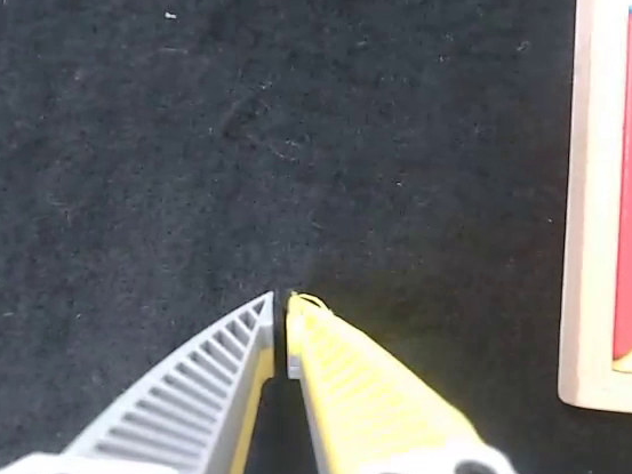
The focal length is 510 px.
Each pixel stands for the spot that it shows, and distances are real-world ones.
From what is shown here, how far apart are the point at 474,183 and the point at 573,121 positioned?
3.2 cm

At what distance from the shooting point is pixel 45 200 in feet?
0.442

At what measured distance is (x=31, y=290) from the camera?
0.432 ft

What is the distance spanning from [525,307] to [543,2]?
8.6 centimetres

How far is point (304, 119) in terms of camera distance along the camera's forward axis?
0.140m

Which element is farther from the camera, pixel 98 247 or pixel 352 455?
pixel 98 247

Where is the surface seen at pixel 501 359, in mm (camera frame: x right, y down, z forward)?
(47, 31, 133)

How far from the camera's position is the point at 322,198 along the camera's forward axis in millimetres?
137

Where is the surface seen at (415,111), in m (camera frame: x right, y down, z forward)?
(0.027, -0.034, 0.141)

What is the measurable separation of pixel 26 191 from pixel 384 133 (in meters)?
0.095

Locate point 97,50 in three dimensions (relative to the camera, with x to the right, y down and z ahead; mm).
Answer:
(-59, -50, 140)

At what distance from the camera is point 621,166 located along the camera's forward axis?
13.4 centimetres

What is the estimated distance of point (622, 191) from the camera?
0.133 metres

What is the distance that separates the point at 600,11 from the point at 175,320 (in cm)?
14.0

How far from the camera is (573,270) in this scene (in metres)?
0.134

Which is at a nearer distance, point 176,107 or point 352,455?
point 352,455

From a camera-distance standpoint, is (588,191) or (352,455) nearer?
(352,455)

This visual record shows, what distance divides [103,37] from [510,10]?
11.3 cm

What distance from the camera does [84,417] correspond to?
13.0 cm

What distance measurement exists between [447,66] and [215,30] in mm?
65

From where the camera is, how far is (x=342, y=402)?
9.1cm
